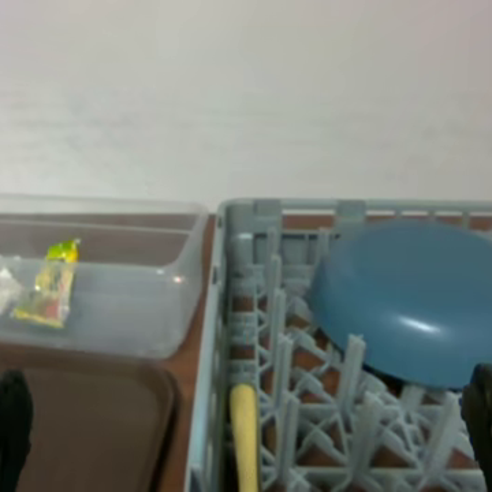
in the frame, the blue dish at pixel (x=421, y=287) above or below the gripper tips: Above.
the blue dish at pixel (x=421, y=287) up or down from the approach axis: Down.
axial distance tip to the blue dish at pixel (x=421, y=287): 0.236 m.
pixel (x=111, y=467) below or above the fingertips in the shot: Below.
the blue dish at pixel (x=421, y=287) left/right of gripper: Right.
